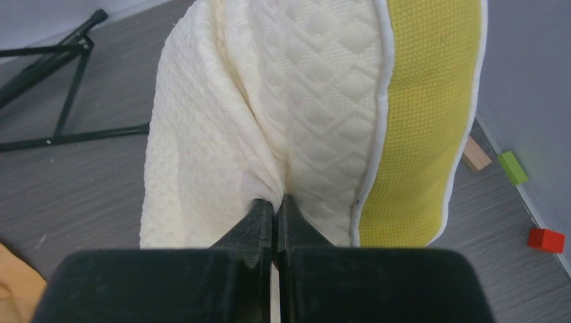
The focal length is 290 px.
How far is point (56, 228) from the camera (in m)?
0.43
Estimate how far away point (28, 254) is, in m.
0.42
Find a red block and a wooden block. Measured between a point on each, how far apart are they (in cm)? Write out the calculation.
Red block: pixel (546, 239), depth ≈ 36.9 cm
Wooden block: pixel (477, 159), depth ≈ 40.7 cm
Gap across the image ≈ 12.1 cm
Depth gap = 40.7 − 36.9 = 3.8 cm
Total distance = √(gap across the image² + depth gap²) = √(12.1² + 3.8²) = 12.7 cm
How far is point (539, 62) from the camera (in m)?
0.34
